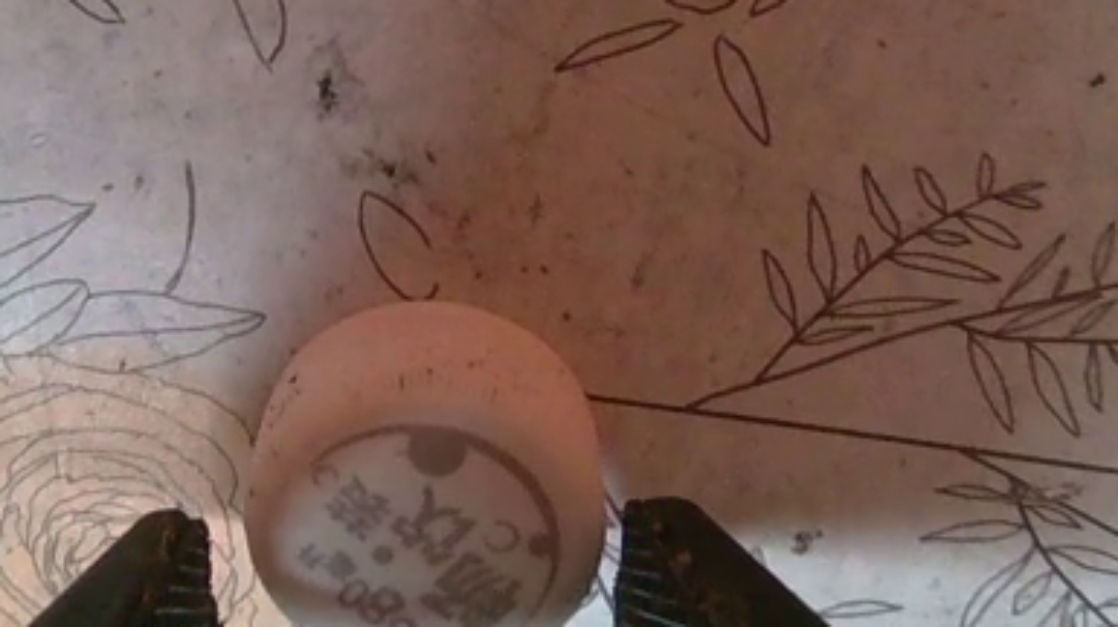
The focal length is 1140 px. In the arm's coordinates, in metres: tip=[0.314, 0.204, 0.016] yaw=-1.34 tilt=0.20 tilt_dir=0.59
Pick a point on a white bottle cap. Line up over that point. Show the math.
White bottle cap: pixel (425, 483)
Spot straight below the gripper: (417, 560)
Gap right in the image ≈ 0.001 m
Gap up in the image ≈ 0.012 m
Image right, in the arm's axes = (cos(yaw), sin(yaw)) = (cos(-1.34), sin(-1.34)) = (0.229, -0.973)
Image up, in the arm's axes = (-sin(yaw), cos(yaw)) = (0.973, 0.229)
Move = gap right · image right + gap up · image up = 0.001 · (0.229, -0.973) + 0.012 · (0.973, 0.229) = (0.012, 0.002) m
Goal = tip + move = (0.314, 0.204) + (0.012, 0.002) = (0.326, 0.206) m
Length of the move = √(0.012² + 0.002²) = 0.012 m
Lined up before the move (within 0.02 m)? 0.012 < 0.02, so yes
